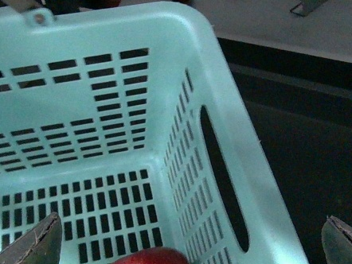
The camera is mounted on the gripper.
The depth at the point at <134, 73> is twenty-eight centimetres.
The distance between the lens and the point at <274, 84> is sixty-five centimetres.
The vector from the point at <185, 26> to the point at <209, 83> has a length of six centimetres.
distance from the point at <85, 92> to the point at <121, 138> is roughly eight centimetres
The range from the camera to the point at <85, 92> is twenty-nine centimetres.
